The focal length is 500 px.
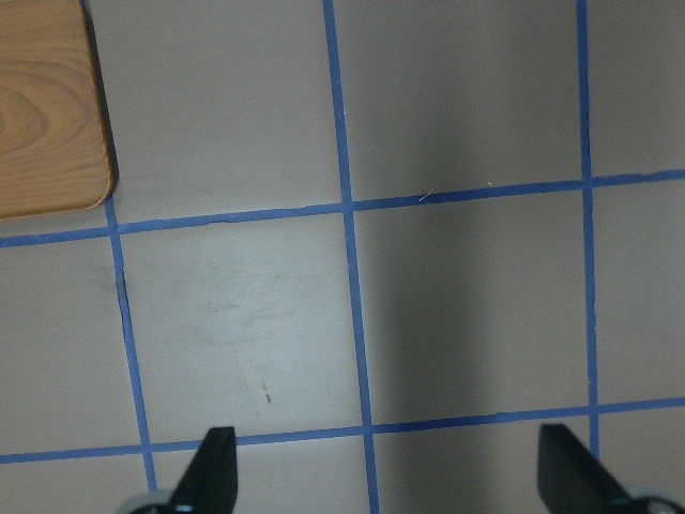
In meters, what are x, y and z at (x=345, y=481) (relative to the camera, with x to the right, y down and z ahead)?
(-0.002, 0.245, 0.537)

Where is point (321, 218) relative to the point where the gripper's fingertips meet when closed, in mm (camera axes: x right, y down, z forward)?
(-38, -96, 341)

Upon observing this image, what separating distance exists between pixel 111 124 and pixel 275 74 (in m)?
0.171

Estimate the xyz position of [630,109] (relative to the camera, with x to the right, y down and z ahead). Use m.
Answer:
(0.279, -0.144, 0.485)

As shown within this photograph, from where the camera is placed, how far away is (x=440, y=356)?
0.518 m

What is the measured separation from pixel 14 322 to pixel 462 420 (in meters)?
0.485

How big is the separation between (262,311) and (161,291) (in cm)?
10.7

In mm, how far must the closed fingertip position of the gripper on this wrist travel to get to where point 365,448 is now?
400

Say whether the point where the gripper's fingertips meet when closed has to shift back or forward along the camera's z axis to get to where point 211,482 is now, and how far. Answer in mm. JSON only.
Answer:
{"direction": "back", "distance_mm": 40}

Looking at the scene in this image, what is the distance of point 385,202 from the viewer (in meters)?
0.499

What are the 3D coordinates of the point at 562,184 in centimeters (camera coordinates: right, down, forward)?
(21.5, -7.1, 49.4)

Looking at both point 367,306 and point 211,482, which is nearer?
point 211,482

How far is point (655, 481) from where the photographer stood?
533 millimetres

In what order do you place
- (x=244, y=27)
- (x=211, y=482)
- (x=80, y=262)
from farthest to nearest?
(x=80, y=262) → (x=244, y=27) → (x=211, y=482)

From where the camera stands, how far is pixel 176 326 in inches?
20.38

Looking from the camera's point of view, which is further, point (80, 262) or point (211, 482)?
point (80, 262)

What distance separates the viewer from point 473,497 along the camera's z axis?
0.538 m

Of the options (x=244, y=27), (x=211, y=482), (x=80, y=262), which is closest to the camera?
(x=211, y=482)

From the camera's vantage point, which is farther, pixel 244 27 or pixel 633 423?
pixel 633 423

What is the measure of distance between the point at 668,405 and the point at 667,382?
25 mm

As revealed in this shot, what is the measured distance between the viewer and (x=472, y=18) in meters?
0.475

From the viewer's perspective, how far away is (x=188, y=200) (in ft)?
1.643

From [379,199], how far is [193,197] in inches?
7.40

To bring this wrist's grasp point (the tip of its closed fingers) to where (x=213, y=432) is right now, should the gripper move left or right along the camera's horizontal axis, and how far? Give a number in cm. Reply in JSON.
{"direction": "left", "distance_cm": 5.0}

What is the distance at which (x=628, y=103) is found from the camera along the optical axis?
48.4cm

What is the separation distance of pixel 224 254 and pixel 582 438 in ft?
1.399

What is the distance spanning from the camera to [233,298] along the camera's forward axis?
1.683 feet
